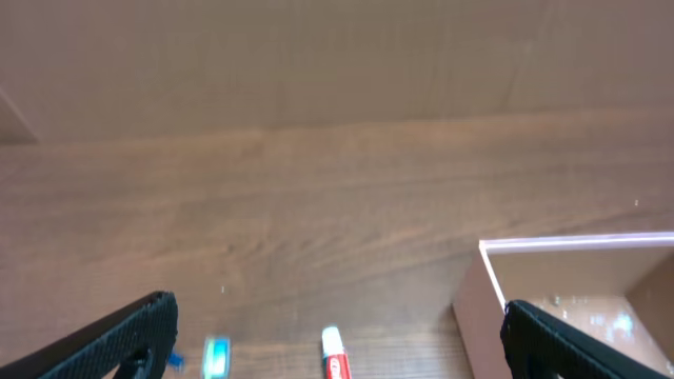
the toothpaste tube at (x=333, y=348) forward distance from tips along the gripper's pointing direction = 139 millimeters
